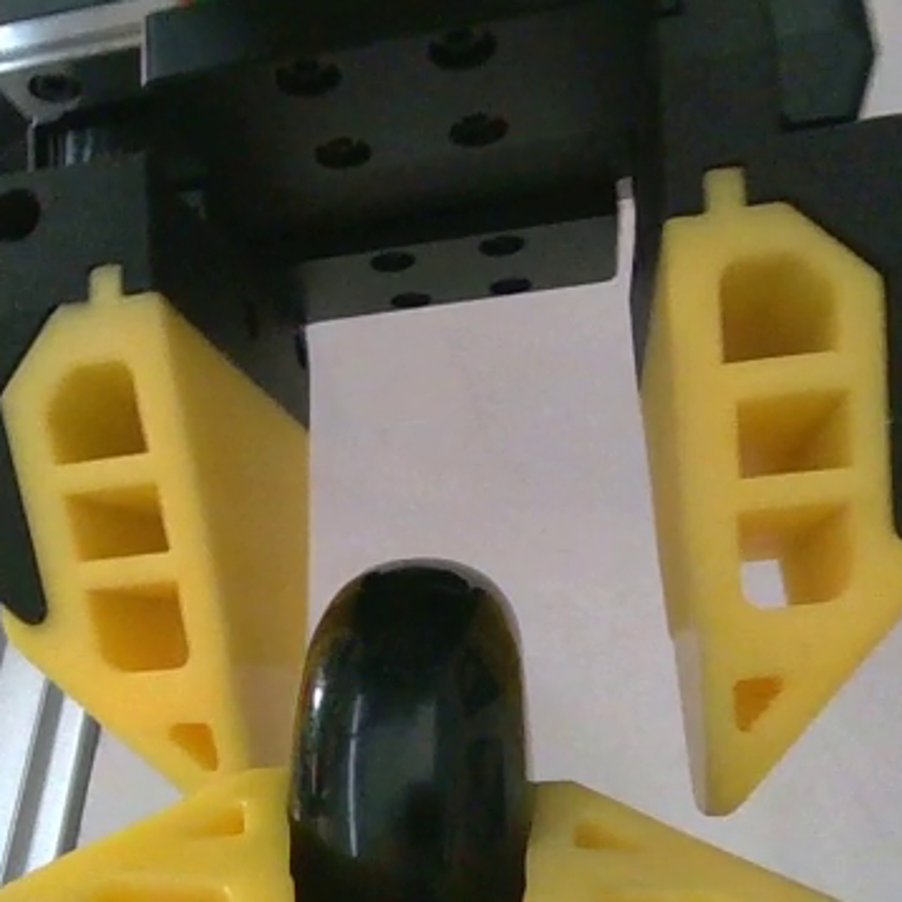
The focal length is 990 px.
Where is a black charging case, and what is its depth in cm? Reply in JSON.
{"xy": [411, 704], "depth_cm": 7.1}
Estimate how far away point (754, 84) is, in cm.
9.3
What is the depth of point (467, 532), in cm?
37.5
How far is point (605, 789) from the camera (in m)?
0.316
